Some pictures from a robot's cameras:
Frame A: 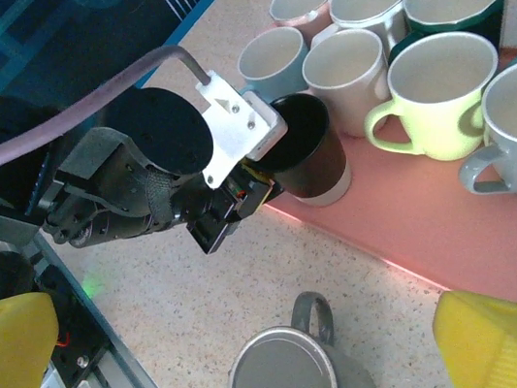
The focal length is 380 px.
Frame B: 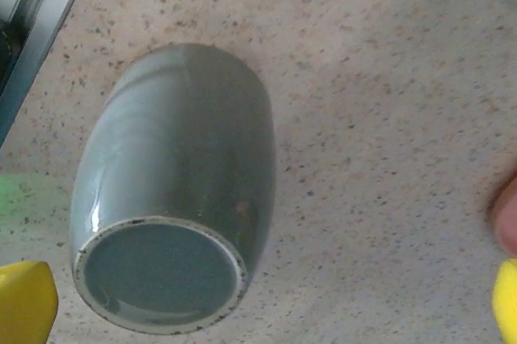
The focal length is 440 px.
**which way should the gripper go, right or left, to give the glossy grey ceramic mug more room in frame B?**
Right

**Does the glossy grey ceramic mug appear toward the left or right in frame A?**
Right

